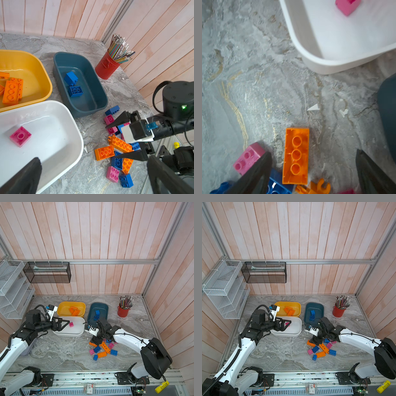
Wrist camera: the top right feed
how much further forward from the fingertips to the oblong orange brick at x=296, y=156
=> about 3.5 cm
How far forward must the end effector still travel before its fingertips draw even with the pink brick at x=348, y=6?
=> about 16.1 cm
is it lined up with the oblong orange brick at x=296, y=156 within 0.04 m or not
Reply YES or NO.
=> NO
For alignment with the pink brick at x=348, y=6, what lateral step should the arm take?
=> 6.2 cm right
